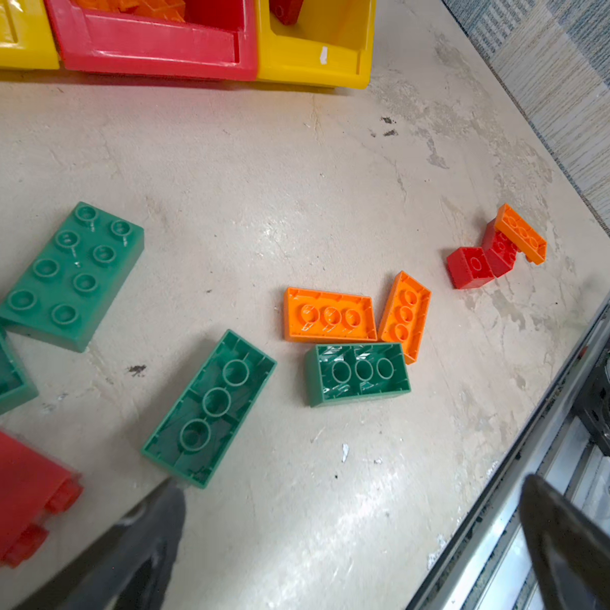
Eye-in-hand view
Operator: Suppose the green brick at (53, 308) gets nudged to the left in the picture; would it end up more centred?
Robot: No.
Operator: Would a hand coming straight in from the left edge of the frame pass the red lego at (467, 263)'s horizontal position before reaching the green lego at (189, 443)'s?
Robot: No.
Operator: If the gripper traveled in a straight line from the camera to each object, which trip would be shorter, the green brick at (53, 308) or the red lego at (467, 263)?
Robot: The green brick.
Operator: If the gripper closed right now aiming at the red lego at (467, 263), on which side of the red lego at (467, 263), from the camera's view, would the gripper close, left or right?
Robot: Left.
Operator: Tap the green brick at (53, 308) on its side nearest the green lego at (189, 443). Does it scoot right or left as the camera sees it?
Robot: Left.
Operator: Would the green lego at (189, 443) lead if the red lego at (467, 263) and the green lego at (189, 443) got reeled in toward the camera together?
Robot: Yes.
